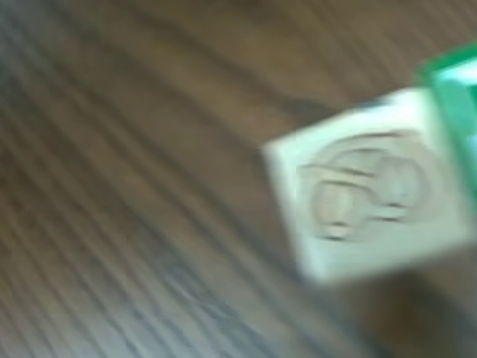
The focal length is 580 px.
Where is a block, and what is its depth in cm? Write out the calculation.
Position in the image: (375, 204)
Endpoints: (285, 224), (453, 161)
Size in the image = sqrt((453 - 285)^2 + (224 - 161)^2) = 179 px
Actual size ≈ 3.1 cm
Depth = focal length * actual size / size in the image = 580 * 3.1 / 179 = 10.0 cm
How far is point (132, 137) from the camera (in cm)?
15.6
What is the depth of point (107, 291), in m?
0.15
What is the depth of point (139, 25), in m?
0.16
